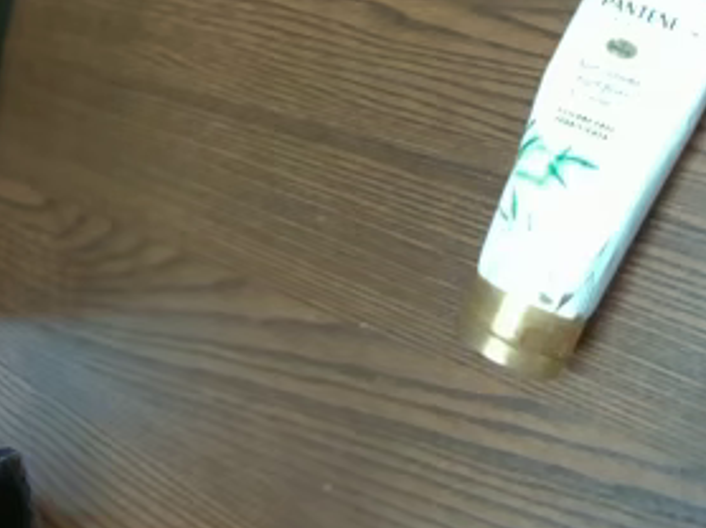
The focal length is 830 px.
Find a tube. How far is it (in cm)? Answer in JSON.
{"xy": [671, 1], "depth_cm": 31.2}
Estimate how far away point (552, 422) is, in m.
0.352
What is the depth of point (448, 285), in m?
0.383
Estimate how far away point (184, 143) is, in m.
0.482
